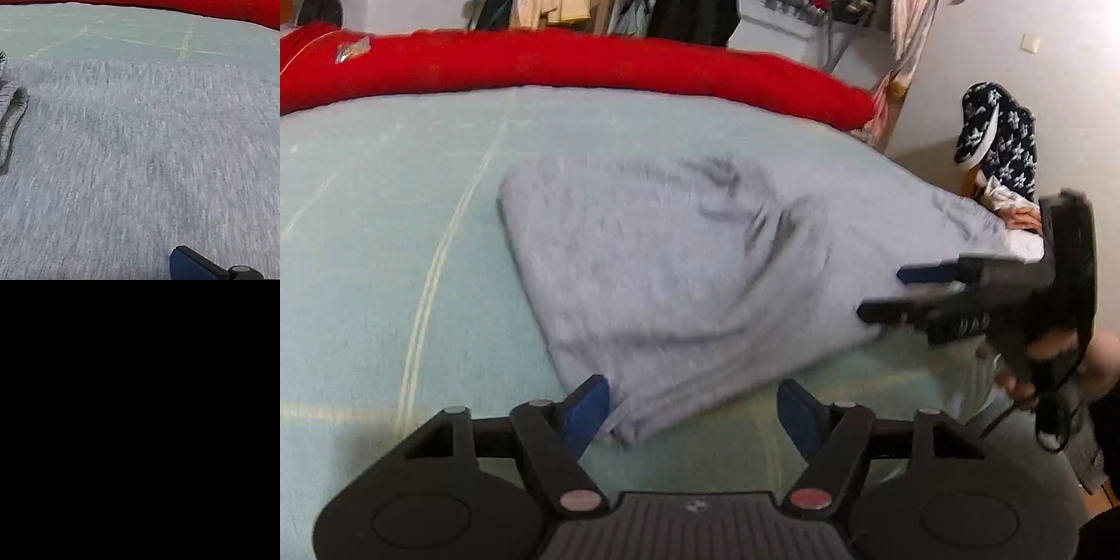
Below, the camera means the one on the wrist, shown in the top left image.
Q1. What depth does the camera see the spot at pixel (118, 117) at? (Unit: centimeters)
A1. Roughly 25.0cm from the viewpoint.

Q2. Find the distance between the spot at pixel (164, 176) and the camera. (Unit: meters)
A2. 0.197m or so.

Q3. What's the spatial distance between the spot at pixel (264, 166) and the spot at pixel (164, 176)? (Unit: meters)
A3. It's about 0.073m.

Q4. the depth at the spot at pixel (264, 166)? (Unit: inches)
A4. Maybe 8.5in.

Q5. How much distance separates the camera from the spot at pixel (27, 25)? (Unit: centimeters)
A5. Depth: 54.0cm.

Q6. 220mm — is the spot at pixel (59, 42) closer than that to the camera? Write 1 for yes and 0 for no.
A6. 0

